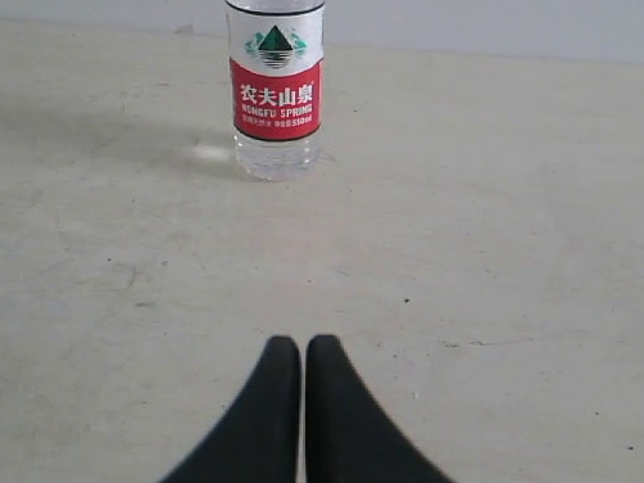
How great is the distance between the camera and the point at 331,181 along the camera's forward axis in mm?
464

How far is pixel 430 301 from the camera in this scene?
0.372 metres

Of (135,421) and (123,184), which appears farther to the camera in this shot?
(123,184)

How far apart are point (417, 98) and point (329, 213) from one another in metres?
0.196

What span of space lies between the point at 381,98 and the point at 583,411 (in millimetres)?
338

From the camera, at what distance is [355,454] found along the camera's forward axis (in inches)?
3.10

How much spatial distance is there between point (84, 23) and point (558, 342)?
58.1 cm

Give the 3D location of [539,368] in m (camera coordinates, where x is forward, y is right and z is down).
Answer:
(0.337, 0.113, 0.066)

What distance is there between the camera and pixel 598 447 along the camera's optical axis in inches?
11.91

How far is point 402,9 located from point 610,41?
20.5 centimetres

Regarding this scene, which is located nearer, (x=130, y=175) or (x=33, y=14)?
(x=130, y=175)

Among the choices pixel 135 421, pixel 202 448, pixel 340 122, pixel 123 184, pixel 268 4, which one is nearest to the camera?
pixel 202 448

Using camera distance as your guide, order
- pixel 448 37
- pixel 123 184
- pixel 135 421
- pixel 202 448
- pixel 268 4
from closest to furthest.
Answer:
pixel 202 448
pixel 135 421
pixel 268 4
pixel 123 184
pixel 448 37

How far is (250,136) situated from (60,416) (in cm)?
22.0

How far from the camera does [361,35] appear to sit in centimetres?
64.6

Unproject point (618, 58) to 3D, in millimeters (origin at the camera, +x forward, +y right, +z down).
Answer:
(630, 295, -182)

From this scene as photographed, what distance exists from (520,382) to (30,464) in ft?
0.774

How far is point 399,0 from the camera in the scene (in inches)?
24.36

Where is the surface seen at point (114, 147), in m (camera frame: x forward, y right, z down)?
(0.490, -0.162, -0.074)

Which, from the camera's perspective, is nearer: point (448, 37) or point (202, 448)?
point (202, 448)

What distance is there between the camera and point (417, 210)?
1.443ft

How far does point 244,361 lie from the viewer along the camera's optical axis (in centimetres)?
33.3

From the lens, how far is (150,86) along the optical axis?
574 mm
